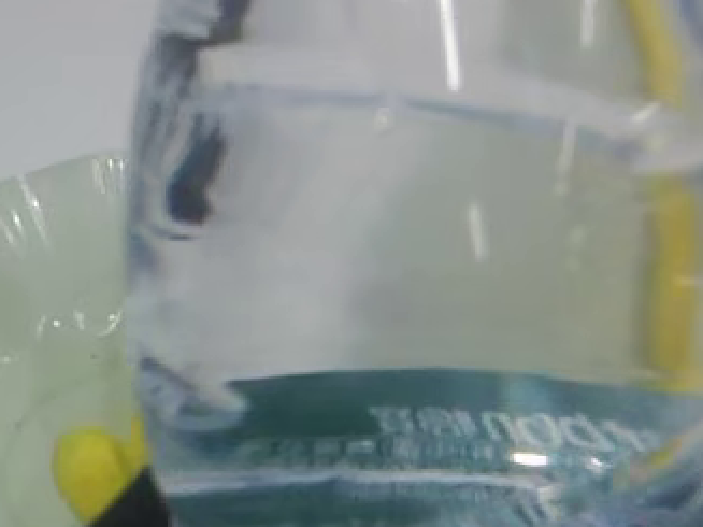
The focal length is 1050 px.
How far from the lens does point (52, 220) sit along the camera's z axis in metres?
0.414

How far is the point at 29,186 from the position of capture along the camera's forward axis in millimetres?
415

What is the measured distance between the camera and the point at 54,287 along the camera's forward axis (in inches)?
16.28

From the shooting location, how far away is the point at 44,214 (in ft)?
1.354

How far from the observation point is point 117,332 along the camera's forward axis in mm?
415

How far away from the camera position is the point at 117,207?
0.419 meters

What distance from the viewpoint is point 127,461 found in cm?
25.1

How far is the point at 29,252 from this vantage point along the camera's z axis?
0.409m
